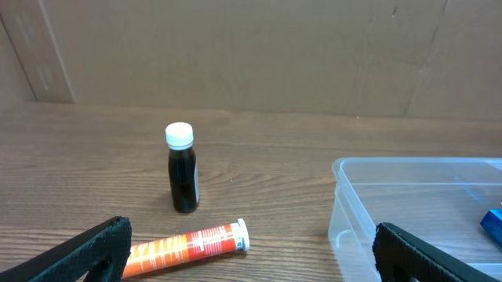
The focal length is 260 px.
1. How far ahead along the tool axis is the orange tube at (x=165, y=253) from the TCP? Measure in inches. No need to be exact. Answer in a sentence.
Along the tool axis, the orange tube at (x=165, y=253) sits beyond the tool tip by 4in.
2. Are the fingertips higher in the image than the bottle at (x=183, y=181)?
No.
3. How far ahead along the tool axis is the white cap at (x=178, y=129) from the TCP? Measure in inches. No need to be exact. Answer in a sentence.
Along the tool axis, the white cap at (x=178, y=129) sits beyond the tool tip by 8in.
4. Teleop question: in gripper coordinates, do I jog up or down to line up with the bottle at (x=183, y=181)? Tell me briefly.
The gripper should go down.
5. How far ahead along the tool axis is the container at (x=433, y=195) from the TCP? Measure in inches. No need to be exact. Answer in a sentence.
Along the tool axis, the container at (x=433, y=195) sits beyond the tool tip by 6in.
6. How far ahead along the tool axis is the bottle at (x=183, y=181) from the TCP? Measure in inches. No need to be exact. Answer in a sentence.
Along the tool axis, the bottle at (x=183, y=181) sits beyond the tool tip by 7in.
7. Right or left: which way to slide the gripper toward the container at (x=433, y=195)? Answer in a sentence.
With respect to the fingers, the container at (x=433, y=195) is located on the right.
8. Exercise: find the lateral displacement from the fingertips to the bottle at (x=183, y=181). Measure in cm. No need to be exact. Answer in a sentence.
The arm's lateral step to align the jaws with the bottle at (x=183, y=181) is 8cm to the left.
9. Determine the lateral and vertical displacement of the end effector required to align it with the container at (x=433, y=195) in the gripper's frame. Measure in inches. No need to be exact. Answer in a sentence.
It's 8in to the right and 4in down in the gripper's frame.
